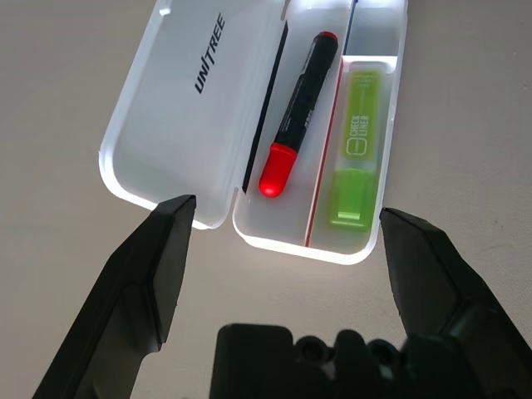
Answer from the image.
[request] If you cut the picture in two and binned the half with the lid, which half, left or right, did you bin? Answer in JSON.
[reply] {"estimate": "left"}
[request] Suppose a fan blew on the lid from the side that faces the centre of the picture. Which way would it get pushed, left or right? Answer in JSON.
[reply] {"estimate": "left"}
